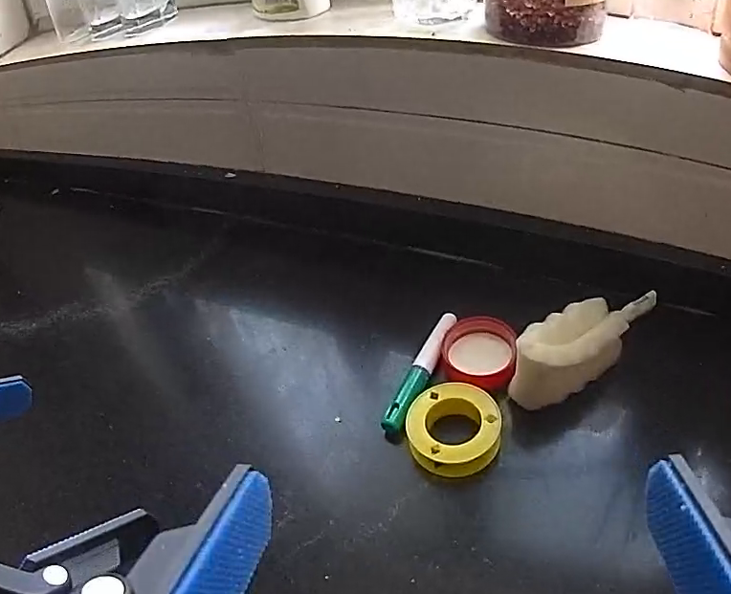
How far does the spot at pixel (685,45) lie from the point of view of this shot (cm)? 32.0 centimetres
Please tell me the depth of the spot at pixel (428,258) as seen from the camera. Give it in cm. 46.8 centimetres
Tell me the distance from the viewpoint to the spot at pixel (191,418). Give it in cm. 39.1 centimetres
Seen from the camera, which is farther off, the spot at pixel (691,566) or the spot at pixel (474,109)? the spot at pixel (474,109)
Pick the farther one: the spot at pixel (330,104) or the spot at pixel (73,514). the spot at pixel (330,104)
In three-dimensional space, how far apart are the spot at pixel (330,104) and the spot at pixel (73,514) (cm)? 35.2 centimetres
